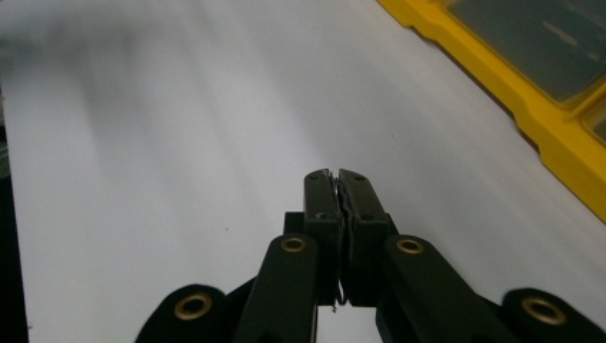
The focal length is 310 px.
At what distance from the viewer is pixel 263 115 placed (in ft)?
0.772

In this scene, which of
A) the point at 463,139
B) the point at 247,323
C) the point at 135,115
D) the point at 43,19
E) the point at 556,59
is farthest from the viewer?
the point at 43,19

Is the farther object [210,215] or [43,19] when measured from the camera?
[43,19]

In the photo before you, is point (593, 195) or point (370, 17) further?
point (370, 17)

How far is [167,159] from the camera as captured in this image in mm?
232

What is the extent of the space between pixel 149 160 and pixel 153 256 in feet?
0.240

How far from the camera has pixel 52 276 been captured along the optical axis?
0.677ft

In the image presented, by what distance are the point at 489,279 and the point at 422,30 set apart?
177 millimetres

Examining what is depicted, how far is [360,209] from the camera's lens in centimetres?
8.1

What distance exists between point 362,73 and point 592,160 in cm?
14.8

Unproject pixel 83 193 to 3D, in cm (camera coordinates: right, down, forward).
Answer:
(-16.3, 1.7, 23.0)

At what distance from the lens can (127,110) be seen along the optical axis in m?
0.256

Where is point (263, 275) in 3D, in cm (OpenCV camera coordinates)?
(-0.8, 2.0, 6.1)

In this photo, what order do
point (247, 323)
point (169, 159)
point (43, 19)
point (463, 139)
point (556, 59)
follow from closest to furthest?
point (247, 323), point (556, 59), point (463, 139), point (169, 159), point (43, 19)

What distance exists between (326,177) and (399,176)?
0.108 m

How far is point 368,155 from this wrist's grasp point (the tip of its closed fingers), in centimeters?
10.5

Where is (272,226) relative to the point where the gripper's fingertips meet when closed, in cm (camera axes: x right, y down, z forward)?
(-2.8, 2.9, 8.7)

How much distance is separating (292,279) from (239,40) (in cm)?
25.7

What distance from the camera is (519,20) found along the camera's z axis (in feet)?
0.576

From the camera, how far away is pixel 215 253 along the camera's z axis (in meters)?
0.197

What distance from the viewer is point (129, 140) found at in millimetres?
244

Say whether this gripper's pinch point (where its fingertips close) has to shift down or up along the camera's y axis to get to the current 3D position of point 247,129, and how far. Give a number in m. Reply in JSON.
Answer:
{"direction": "up", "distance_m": 0.038}

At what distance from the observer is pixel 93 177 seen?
23.4cm

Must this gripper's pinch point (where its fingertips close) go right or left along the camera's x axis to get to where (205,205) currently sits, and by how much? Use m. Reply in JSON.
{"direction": "left", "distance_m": 0.075}

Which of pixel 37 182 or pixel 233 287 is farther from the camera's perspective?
pixel 37 182

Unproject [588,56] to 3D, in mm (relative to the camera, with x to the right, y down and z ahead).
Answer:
(141, -57, 153)

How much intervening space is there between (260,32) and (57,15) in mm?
228
